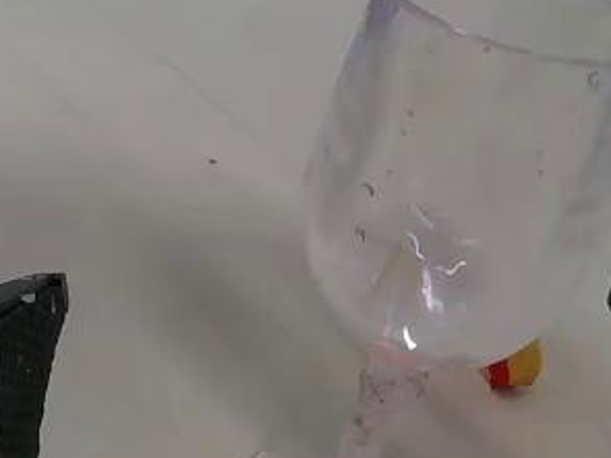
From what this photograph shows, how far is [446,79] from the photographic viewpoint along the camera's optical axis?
6.27 inches

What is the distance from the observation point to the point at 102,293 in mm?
326

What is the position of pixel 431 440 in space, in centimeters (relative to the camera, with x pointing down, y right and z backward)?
(7.7, 4.6, -30.3)

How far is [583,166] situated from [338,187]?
0.05m

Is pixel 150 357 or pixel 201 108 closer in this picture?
pixel 150 357

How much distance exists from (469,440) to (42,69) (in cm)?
30.7

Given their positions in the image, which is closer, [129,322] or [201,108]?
[129,322]

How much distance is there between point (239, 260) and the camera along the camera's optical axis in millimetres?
359

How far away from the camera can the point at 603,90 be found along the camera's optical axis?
0.16m

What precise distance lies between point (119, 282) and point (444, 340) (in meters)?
0.18

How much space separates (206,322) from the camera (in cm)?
32.5

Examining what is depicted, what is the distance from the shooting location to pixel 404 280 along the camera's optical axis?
0.600 feet

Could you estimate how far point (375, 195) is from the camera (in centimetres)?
17.9

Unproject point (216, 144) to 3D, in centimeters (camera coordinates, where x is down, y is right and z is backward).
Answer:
(-4.5, -4.6, -43.4)

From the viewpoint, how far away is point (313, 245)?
20.0cm

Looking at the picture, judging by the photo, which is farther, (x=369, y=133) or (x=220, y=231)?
(x=220, y=231)

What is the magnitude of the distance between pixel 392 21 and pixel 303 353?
0.18 metres

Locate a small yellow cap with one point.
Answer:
(512, 367)
